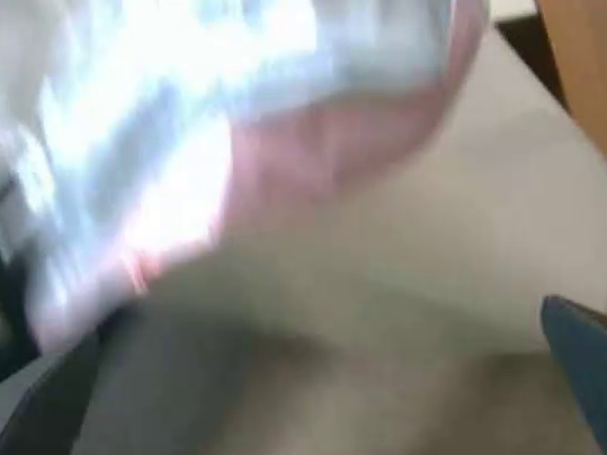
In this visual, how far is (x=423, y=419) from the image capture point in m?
0.59

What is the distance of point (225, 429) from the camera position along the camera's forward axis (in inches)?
29.92

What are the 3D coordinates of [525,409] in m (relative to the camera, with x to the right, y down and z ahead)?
(0.214, 0.131, 0.529)

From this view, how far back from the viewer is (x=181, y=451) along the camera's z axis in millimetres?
720

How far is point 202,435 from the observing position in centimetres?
73.9

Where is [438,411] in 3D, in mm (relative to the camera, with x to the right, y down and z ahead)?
(145, 147, 585)

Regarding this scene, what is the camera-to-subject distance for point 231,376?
0.77 meters

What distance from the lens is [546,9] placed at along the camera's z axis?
36.8cm

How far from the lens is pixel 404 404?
2.017ft

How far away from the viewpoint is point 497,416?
542 millimetres

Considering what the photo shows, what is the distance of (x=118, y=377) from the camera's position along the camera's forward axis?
2.180 feet
